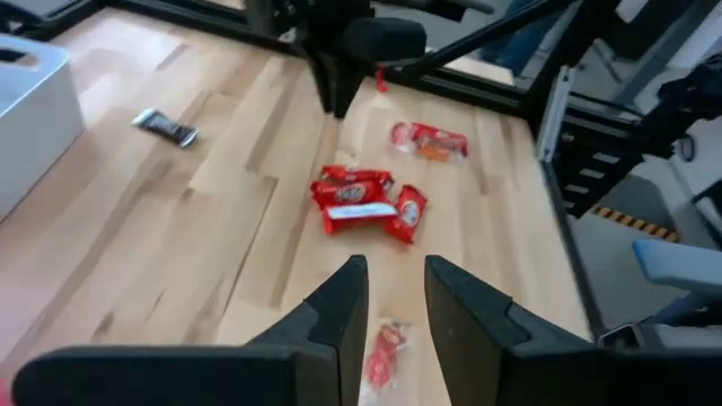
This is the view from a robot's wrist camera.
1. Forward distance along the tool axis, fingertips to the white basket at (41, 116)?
24.3 cm.
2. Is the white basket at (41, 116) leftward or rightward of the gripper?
Left.
